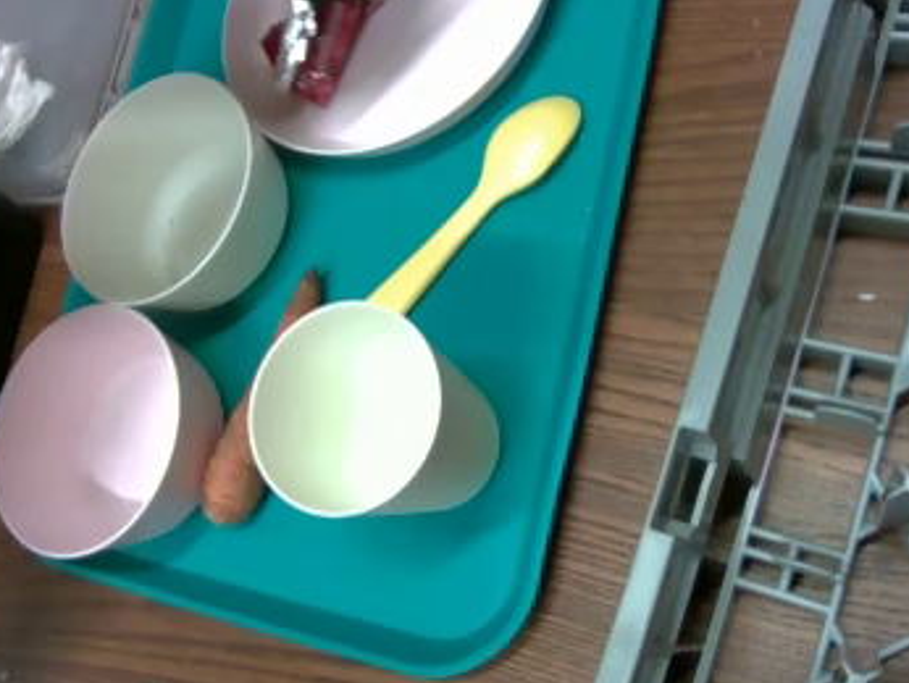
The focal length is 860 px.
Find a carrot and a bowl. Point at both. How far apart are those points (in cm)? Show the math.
Carrot: pixel (232, 497), depth: about 38.2 cm
Bowl: pixel (109, 411), depth: about 43.7 cm
Offset across the image: about 9.1 cm
Depth offset = 43.7 - 38.2 = 5.5 cm
Distance = sqrt(offset across the image^2 + depth offset^2) = sqrt(9.1^2 + 5.5^2) = 10.6 cm
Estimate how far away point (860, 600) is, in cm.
29.5
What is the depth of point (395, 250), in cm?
40.0
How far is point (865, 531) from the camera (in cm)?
28.7
